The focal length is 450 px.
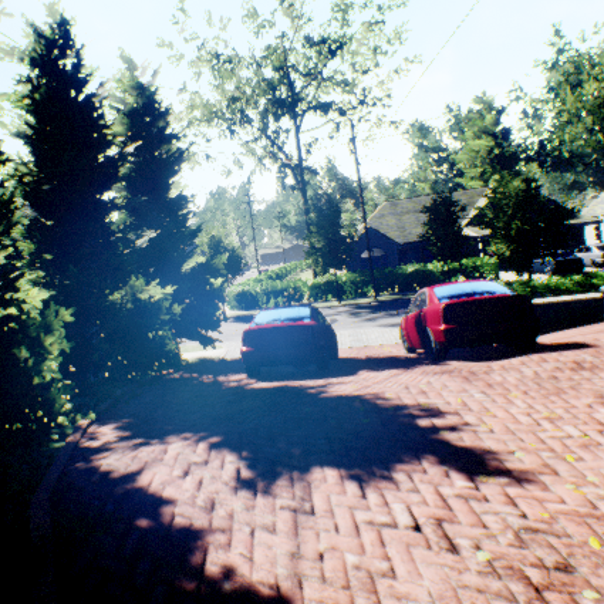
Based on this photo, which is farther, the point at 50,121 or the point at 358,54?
the point at 358,54

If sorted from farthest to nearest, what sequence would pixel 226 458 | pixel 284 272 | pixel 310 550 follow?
pixel 284 272 > pixel 226 458 > pixel 310 550

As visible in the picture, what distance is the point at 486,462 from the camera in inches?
197

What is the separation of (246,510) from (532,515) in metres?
2.37

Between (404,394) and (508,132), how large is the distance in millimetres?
76923

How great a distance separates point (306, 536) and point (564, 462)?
262 cm

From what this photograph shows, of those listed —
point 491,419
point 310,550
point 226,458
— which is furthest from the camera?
point 491,419

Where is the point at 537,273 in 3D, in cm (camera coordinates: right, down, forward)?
(1696, -237, 3591)

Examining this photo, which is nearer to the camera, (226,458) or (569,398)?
(226,458)

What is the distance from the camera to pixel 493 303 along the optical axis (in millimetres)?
9273

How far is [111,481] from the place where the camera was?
528 centimetres

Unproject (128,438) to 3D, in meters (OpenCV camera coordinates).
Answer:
(-2.63, 2.02, 6.83)

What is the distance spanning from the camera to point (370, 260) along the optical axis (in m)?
30.8

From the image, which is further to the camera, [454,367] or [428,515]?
[454,367]

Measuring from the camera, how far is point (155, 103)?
15.6 metres

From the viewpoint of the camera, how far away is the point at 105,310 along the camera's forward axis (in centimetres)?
1249

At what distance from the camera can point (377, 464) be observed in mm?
5166

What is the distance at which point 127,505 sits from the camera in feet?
15.5

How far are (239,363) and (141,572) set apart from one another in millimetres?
12266

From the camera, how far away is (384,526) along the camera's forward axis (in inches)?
161

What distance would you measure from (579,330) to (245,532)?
11.4 m

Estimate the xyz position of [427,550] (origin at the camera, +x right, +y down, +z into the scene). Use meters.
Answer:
(0.88, 1.80, 3.77)

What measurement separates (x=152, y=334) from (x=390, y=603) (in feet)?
36.0
